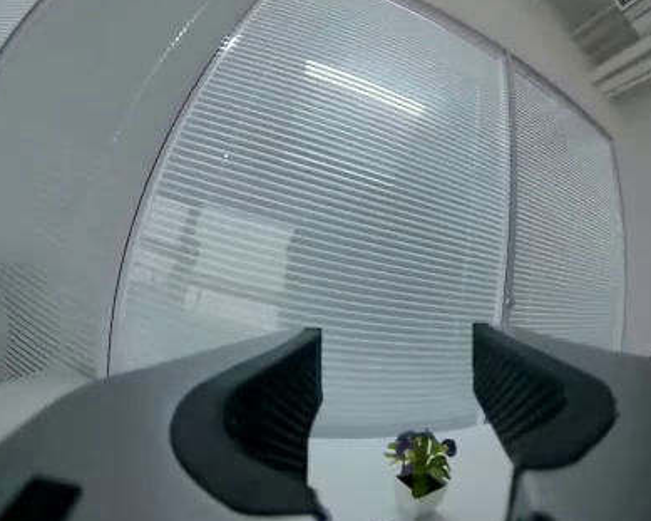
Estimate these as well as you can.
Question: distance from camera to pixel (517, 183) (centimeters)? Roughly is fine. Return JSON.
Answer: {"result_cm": 69}

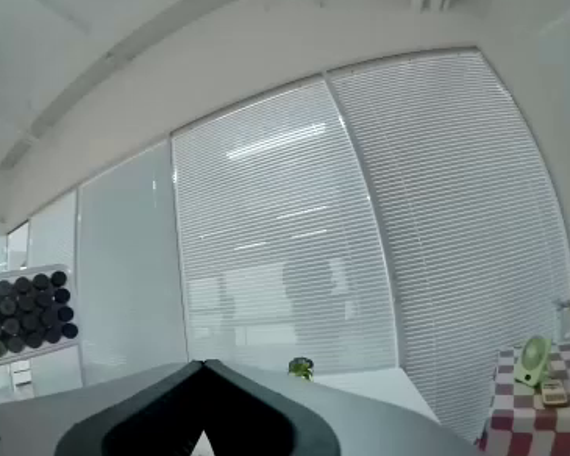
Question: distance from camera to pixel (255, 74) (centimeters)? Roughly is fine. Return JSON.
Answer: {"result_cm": 133}

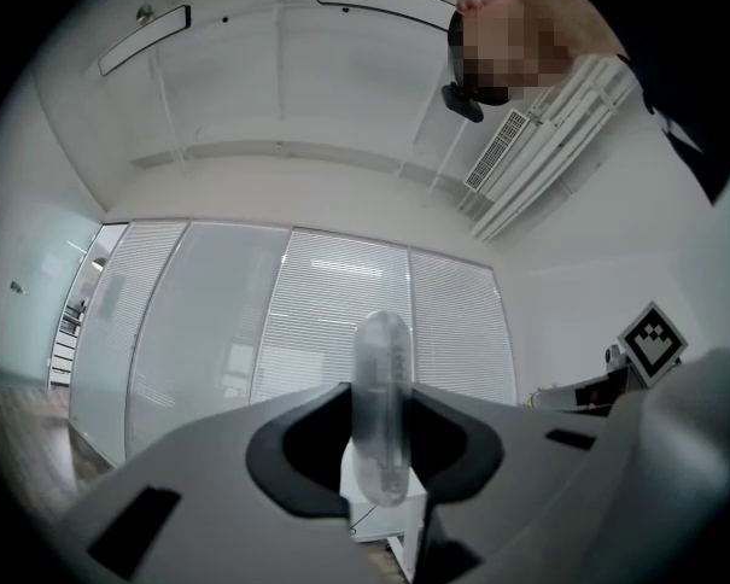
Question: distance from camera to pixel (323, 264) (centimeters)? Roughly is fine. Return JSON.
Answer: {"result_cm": 135}

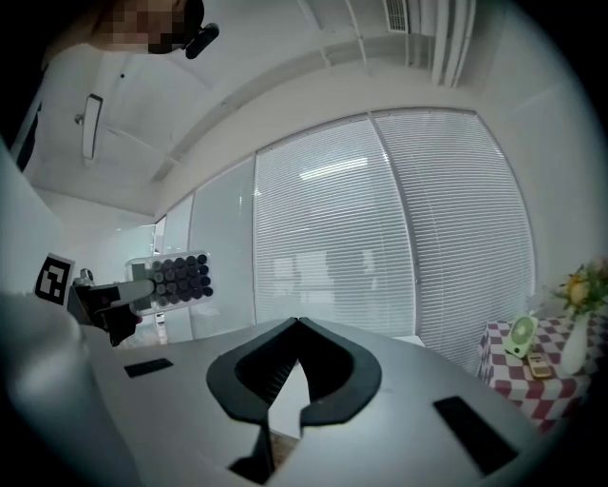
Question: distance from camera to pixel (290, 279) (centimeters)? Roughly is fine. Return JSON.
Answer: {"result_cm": 91}

